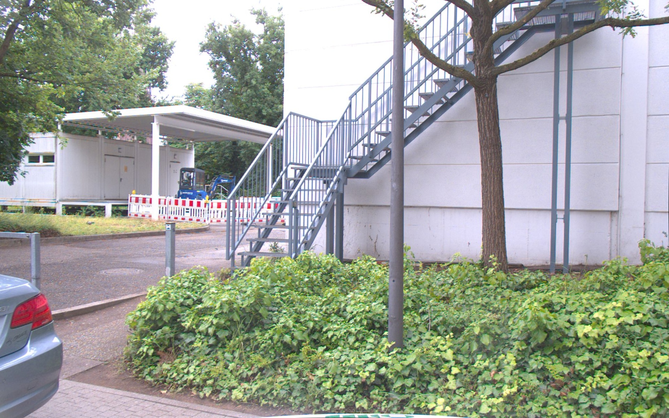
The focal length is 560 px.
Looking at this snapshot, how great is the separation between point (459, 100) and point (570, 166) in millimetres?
2213

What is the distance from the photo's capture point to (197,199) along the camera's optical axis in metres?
24.6

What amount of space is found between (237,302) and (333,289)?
5.33ft

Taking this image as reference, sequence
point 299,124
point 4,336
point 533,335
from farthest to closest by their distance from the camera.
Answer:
point 299,124, point 533,335, point 4,336

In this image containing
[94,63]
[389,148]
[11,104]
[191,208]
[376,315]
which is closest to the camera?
[376,315]

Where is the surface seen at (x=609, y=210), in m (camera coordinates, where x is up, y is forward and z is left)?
(-0.08, 9.41, -4.50)

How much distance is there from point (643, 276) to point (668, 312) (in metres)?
1.29

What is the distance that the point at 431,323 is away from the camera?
14.7 ft

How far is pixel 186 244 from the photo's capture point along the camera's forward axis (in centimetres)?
1545

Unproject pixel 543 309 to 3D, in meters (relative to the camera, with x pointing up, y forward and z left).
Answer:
(-0.65, 3.71, -1.34)

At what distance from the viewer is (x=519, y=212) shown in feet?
32.7

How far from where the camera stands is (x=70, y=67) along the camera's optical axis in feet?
45.1

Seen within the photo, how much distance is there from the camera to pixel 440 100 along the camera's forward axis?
1013 centimetres

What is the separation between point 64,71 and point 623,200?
499 inches

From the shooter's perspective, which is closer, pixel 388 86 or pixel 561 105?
pixel 561 105

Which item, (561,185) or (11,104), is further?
(11,104)

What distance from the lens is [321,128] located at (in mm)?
11290

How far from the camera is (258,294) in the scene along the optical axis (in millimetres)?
4637

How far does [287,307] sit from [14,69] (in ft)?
41.0

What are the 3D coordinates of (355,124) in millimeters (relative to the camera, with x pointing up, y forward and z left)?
(1524, 11052, -311)

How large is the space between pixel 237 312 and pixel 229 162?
139 feet

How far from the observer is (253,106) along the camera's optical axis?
1473 inches
